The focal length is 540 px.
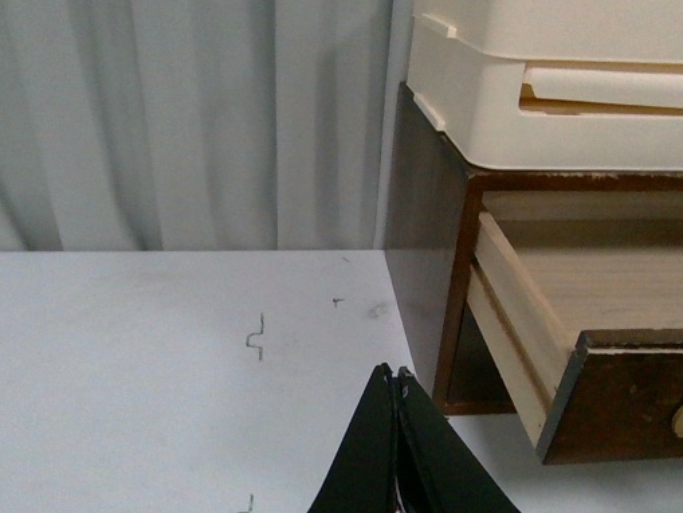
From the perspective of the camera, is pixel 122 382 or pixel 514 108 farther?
pixel 122 382

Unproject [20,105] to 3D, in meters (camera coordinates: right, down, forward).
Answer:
(-0.344, -0.162, 0.565)

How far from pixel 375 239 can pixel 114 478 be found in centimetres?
40.4

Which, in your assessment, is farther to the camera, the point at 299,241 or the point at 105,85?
the point at 299,241

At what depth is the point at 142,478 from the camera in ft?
1.28

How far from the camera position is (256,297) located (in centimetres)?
58.9

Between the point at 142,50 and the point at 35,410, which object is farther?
the point at 142,50

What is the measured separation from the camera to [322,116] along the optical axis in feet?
1.93

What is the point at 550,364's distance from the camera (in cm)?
25.2

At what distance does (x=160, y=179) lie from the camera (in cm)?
61.2

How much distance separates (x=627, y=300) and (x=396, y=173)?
271mm

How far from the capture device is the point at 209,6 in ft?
1.73

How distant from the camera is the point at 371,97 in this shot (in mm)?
584

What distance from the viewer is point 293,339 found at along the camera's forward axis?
53.2 cm

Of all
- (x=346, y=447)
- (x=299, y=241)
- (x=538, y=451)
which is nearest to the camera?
(x=346, y=447)

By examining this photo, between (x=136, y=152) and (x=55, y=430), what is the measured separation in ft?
1.04

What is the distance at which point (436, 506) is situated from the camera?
6.7 cm

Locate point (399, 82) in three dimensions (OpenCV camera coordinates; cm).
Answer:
(6.0, -18.2, 56.2)

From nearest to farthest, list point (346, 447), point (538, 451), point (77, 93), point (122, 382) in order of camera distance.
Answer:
point (346, 447)
point (538, 451)
point (122, 382)
point (77, 93)

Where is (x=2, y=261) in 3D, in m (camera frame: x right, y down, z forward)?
(-0.407, 0.006, 0.631)

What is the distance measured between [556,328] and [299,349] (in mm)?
305

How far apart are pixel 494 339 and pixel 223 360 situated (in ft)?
0.90

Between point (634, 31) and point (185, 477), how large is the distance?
41.6 centimetres
